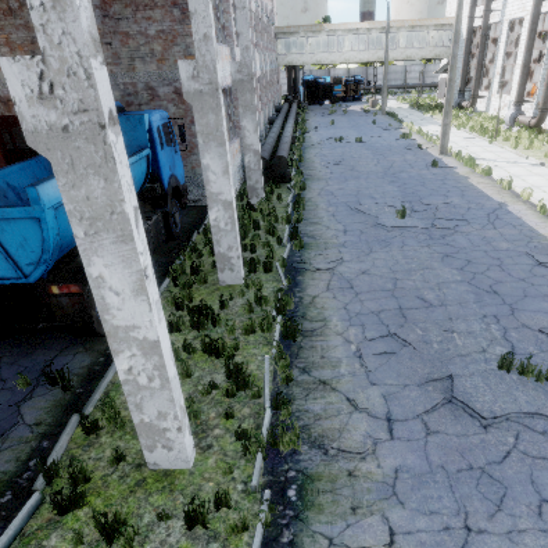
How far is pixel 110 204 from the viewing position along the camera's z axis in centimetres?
451

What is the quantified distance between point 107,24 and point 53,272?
37.1ft

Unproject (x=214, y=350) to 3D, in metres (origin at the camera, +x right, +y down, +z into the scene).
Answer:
(-1.08, 1.46, 8.21)

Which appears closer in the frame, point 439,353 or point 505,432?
point 505,432

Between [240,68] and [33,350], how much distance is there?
1141 centimetres

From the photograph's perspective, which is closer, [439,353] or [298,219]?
[439,353]

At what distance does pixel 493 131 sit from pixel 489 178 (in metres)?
13.8

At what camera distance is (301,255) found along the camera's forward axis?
12801 mm

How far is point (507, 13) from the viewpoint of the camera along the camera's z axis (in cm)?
3734

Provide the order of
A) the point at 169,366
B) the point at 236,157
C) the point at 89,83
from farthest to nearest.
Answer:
1. the point at 236,157
2. the point at 169,366
3. the point at 89,83

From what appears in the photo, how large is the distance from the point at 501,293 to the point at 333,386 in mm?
5206

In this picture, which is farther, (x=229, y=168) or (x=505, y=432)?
(x=229, y=168)

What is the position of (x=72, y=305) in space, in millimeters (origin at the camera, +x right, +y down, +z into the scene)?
(-3768, 664, 8642)

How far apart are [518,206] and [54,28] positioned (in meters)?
16.0

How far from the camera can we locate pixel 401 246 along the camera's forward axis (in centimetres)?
1311

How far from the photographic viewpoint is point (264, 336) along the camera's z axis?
9.01 meters

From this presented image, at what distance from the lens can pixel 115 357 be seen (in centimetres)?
523

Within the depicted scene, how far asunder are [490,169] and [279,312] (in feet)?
49.7

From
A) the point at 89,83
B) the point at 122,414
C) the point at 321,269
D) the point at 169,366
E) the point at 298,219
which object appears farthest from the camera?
the point at 298,219

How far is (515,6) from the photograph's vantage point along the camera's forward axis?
35853 mm

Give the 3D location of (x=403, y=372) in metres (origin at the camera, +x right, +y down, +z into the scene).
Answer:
(2.29, 1.75, 7.51)

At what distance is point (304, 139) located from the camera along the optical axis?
104 ft

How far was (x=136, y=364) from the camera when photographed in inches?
207
